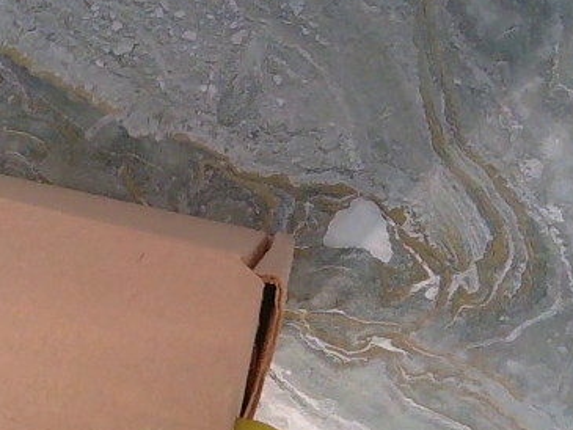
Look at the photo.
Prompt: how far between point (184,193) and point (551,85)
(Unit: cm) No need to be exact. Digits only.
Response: 12

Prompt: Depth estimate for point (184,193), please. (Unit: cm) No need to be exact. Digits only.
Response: 20

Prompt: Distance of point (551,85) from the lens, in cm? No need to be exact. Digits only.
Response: 19

